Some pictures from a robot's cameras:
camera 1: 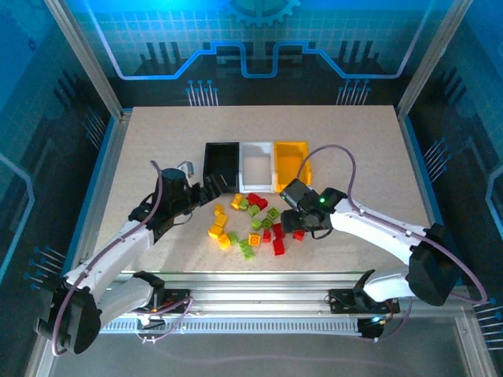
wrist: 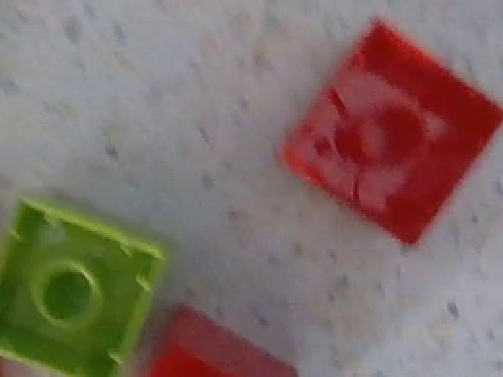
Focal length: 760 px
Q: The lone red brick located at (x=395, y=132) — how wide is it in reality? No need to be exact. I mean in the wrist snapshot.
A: Close to 3 cm.
